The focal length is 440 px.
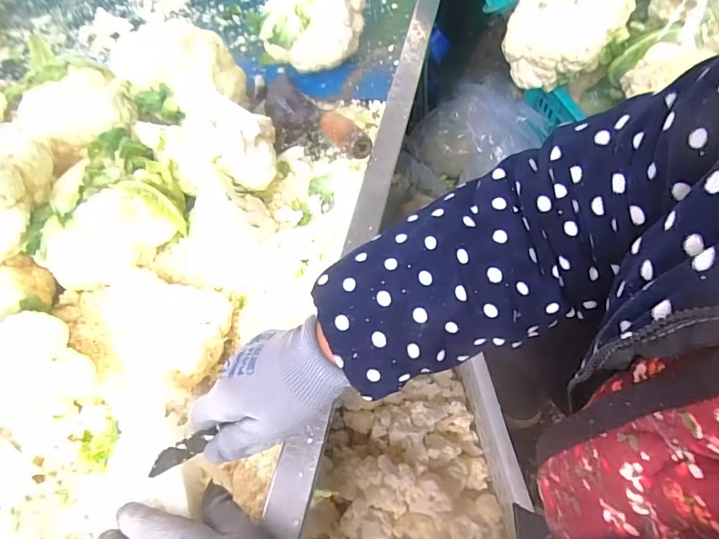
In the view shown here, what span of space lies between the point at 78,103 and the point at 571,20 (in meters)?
0.648

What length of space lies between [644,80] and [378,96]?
0.360 metres

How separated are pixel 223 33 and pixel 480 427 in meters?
0.753

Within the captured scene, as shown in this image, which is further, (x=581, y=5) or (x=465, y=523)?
(x=581, y=5)

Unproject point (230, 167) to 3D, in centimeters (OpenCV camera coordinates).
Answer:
(-14.1, -11.3, 48.5)

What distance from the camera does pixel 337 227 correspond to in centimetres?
49.8

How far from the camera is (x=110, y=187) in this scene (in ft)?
1.492

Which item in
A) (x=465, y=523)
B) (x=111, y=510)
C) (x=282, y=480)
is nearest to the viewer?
(x=282, y=480)

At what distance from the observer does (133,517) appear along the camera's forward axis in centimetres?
31.4

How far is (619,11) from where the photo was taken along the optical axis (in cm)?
59.4

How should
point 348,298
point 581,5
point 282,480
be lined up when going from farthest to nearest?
point 581,5 > point 282,480 > point 348,298

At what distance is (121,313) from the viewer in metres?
0.457

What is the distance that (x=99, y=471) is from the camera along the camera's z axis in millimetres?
427

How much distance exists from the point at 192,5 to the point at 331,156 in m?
0.513

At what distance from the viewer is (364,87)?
0.632 metres

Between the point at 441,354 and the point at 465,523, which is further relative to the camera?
the point at 465,523

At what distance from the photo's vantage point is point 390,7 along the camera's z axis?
728 millimetres

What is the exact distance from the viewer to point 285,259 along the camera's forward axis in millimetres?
471

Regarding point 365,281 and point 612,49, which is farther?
point 612,49

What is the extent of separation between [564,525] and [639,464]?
6.2 centimetres

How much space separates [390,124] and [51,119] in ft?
1.282

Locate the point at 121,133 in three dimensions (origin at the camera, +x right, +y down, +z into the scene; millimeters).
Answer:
(-270, -155, 504)

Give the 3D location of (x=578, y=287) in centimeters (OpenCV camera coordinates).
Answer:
(14.5, 1.1, 29.1)
